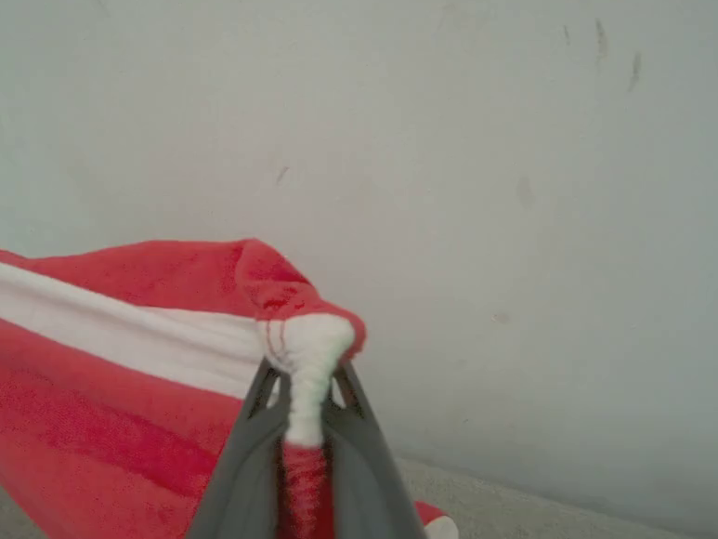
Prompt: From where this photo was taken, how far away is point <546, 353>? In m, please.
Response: I'd say 0.317 m.

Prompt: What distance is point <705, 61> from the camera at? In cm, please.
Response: Approximately 21.2 cm.

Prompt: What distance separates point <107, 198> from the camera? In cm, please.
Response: 32.8 cm or so.

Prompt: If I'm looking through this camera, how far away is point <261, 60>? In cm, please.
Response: Around 25.1 cm.

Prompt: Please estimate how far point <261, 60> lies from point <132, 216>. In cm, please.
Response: That's roughly 16.1 cm.

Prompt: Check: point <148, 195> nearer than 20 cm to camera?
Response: No.

